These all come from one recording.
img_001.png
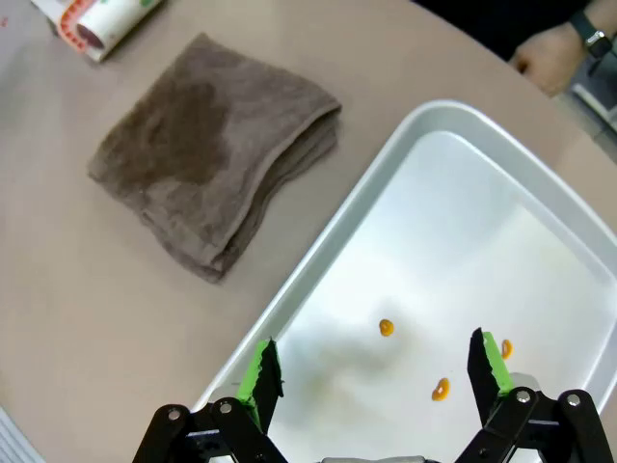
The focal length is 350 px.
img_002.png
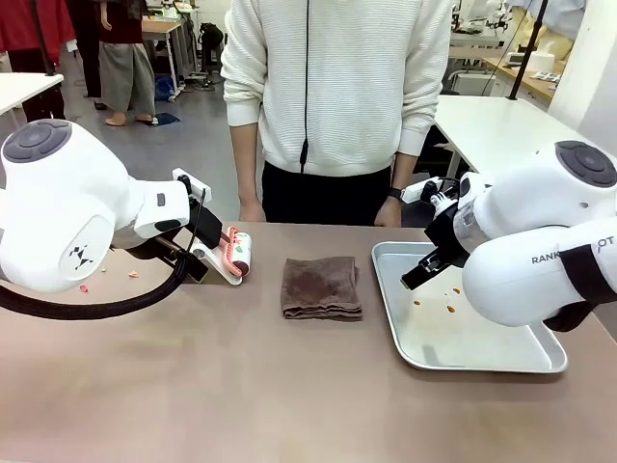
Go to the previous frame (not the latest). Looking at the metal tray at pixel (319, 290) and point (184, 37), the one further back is point (184, 37).
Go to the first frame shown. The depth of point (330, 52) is 0.28 m.
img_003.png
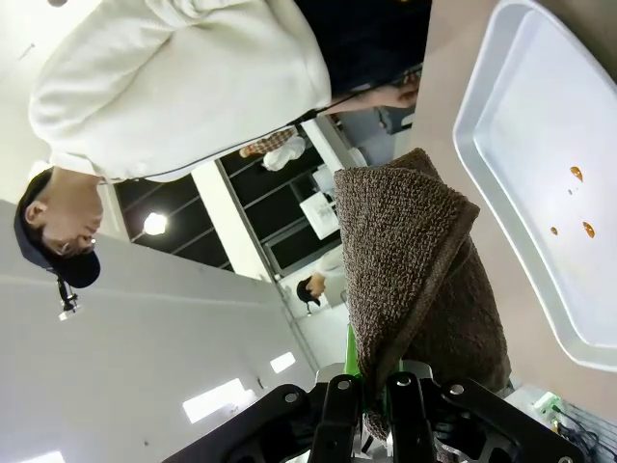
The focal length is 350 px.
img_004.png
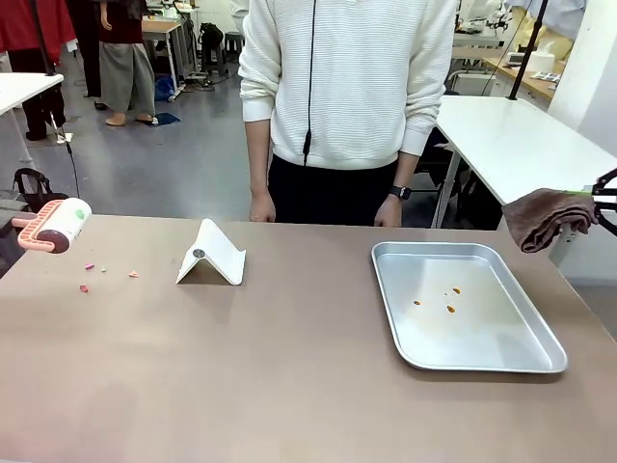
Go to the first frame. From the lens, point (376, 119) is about 0.27 m away.
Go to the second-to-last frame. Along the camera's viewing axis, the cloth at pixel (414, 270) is 0.11 m out.
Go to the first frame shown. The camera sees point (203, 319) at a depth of 0.24 m.
